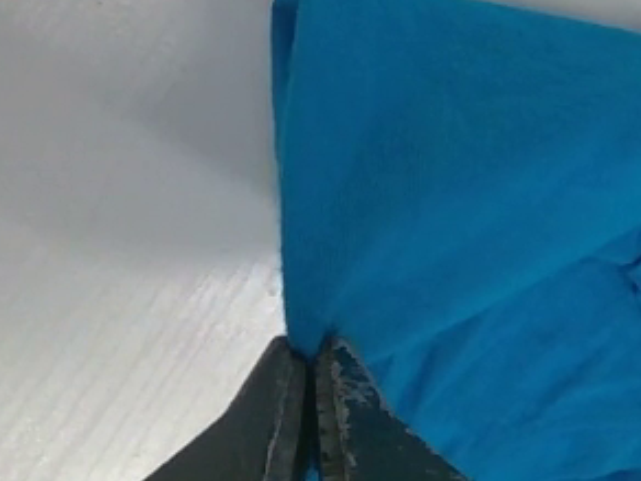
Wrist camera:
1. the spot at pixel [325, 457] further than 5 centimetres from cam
Yes
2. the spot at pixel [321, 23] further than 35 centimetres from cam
No
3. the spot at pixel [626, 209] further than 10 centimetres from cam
Yes
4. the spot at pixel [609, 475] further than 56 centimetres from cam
No
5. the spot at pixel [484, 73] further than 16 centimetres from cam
Yes
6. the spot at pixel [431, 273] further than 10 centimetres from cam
Yes
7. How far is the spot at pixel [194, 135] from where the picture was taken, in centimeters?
~23.4 centimetres
